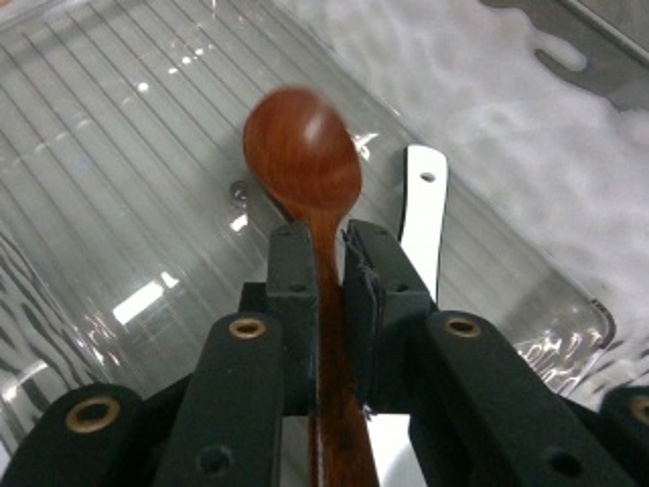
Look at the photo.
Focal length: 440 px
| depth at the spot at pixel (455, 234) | 17 cm. |
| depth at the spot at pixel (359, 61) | 19 cm. |
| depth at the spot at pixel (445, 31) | 15 cm. |
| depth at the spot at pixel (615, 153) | 13 cm. |
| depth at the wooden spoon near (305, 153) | 12 cm. |
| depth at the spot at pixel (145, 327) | 14 cm. |
